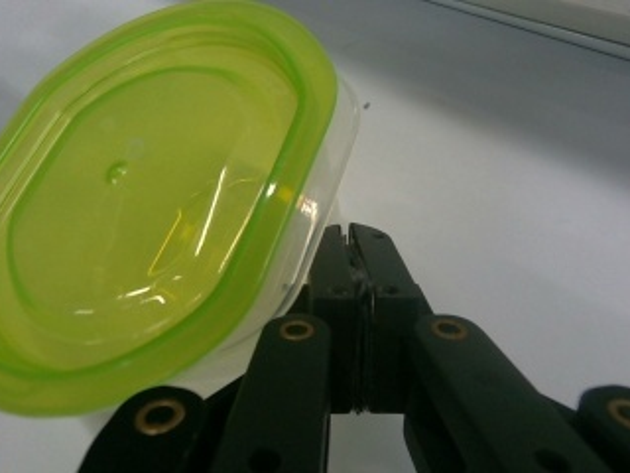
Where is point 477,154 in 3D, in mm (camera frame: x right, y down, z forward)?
(55, -28, 145)

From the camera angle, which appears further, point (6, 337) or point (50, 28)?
point (50, 28)

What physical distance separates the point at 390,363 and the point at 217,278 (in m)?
0.082

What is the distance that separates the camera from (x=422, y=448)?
2.74 inches

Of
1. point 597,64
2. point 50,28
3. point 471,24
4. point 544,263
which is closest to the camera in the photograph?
point 544,263

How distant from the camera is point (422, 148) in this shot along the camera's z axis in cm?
15.2

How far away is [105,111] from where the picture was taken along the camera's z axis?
0.194 m

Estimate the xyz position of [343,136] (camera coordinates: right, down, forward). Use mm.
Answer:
(11, -38, 162)

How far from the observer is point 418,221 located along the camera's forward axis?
0.462ft

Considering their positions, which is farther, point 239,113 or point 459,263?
point 239,113

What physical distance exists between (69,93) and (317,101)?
123 mm

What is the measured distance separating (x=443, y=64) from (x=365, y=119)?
0.122ft

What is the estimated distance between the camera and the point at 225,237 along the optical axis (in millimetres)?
154

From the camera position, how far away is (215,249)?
15.3 cm

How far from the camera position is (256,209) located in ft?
0.504

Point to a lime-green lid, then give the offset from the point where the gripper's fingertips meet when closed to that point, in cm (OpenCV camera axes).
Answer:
[128, 198], offset (-8.3, -2.2, 6.1)

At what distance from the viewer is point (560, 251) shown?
0.126 metres

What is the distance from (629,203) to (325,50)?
126 mm
